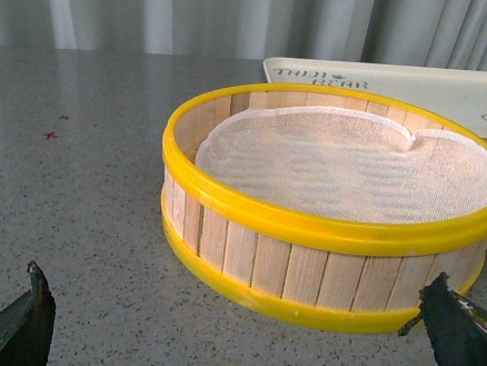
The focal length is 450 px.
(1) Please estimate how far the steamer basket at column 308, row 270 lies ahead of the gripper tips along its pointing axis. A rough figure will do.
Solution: 0.09 meters.
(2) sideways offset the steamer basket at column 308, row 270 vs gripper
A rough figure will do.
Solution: 0.05 meters to the right.
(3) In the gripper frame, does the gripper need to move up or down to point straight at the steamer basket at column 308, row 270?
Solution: Down.
